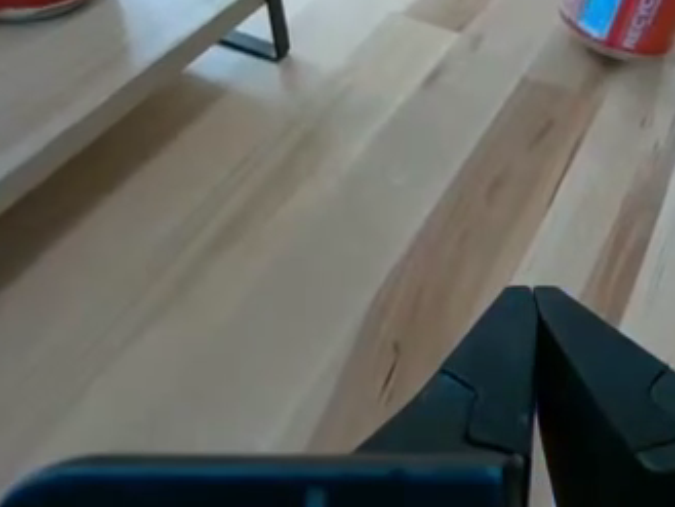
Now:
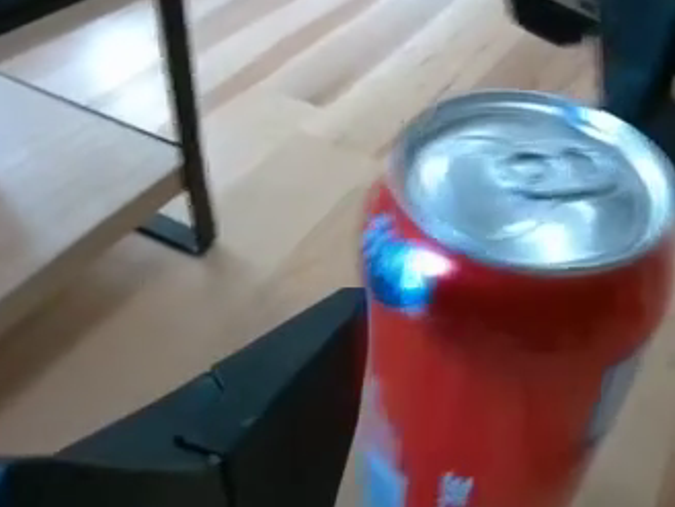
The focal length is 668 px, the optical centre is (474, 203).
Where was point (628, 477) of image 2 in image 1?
[598, 193]
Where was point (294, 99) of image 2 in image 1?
out of view
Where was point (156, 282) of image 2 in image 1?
[247, 78]
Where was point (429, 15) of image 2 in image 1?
out of view
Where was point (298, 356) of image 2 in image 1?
on the gripper
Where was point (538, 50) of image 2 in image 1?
out of view
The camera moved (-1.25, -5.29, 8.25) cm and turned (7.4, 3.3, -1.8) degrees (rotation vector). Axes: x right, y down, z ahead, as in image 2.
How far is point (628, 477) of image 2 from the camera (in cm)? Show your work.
In image 1: (598, 193)
Lens distortion: small
Without the rotation = (598, 193) rotated by (-7.4, -3.3, 1.8) degrees = (558, 283)
Shift in y = 283 - 477 = -194 px
Pixels from centre = 283 - 203 = 80 px
Depth = (focal length · move down - pixels from centre · move ahead) / shift = (668 · (-5.29) - 80 · 8.25) / (-194) = (-3533.72 - 660) / (-194) = -4193.72 / (-194) = 21.6 cm
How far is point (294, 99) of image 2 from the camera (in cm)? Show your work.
In image 1: out of view, so can't triangulate
Depth ≈ 35.3 cm
